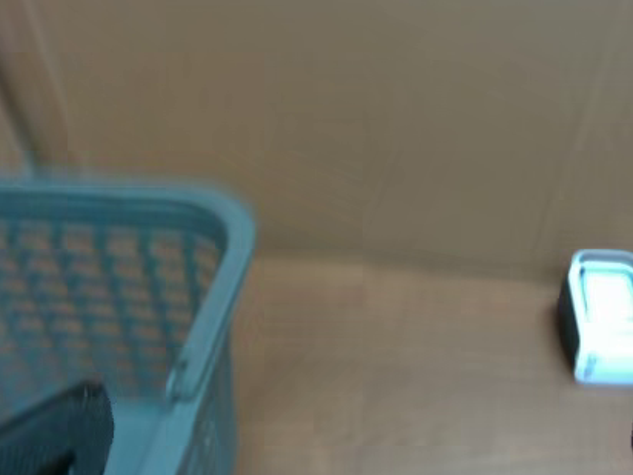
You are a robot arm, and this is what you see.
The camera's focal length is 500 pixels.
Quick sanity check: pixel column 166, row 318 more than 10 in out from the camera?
Yes.
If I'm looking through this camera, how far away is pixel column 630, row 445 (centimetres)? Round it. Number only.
8
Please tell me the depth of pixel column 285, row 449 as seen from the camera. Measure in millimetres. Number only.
509
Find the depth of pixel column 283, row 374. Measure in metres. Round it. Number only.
0.58
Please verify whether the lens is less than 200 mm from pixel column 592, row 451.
No.
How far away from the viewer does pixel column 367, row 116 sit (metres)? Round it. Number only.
0.60
